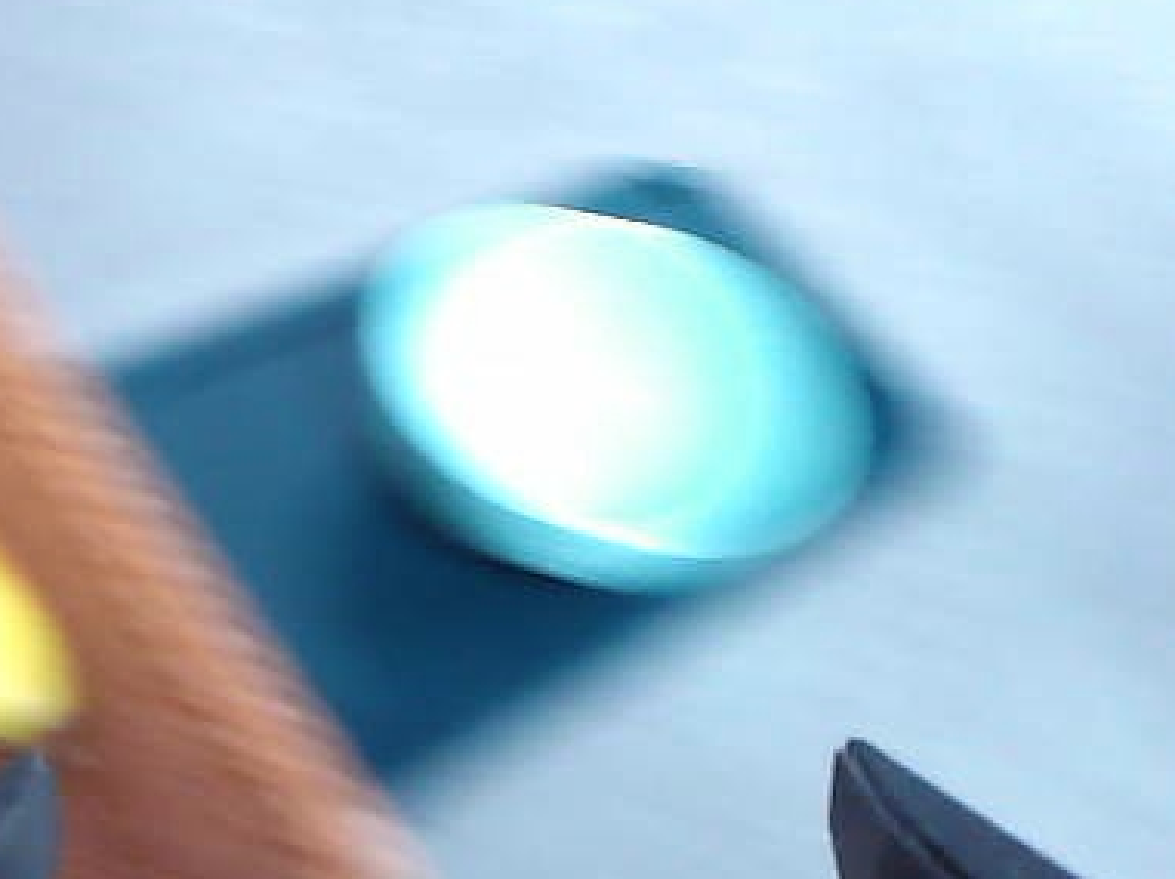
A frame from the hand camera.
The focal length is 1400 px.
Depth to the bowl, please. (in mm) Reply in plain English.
The distance from the camera to the bowl is 430 millimetres.

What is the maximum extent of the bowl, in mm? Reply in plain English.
Measured along its longest side, the bowl is about 180 millimetres.

